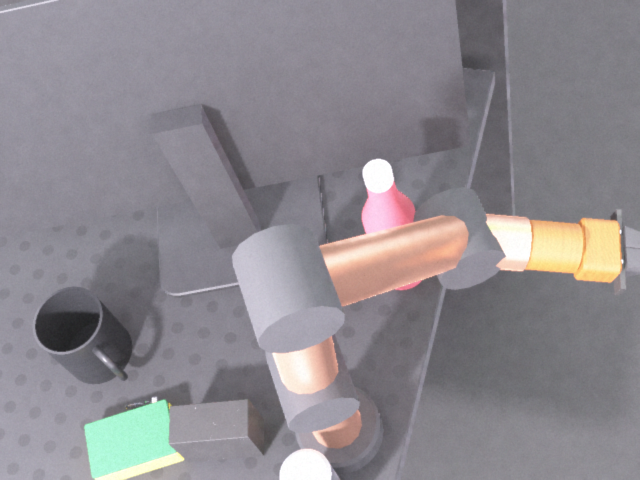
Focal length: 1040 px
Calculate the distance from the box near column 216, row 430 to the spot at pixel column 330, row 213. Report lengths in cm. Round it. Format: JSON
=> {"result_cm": 33}
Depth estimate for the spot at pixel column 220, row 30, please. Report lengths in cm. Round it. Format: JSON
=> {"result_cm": 101}
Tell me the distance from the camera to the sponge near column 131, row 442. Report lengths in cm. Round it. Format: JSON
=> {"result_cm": 121}
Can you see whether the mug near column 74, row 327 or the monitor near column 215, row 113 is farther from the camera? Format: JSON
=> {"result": "mug"}
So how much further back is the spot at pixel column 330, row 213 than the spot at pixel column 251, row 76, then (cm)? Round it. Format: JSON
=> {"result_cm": 26}
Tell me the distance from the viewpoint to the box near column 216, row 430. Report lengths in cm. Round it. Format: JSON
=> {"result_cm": 115}
